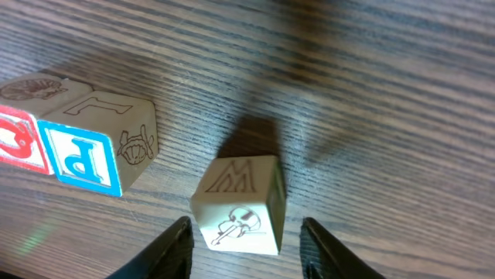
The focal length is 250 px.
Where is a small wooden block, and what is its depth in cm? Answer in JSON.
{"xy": [237, 200], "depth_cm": 8.9}
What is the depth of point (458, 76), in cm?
8.1
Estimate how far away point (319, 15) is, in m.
0.080
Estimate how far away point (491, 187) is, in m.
0.098
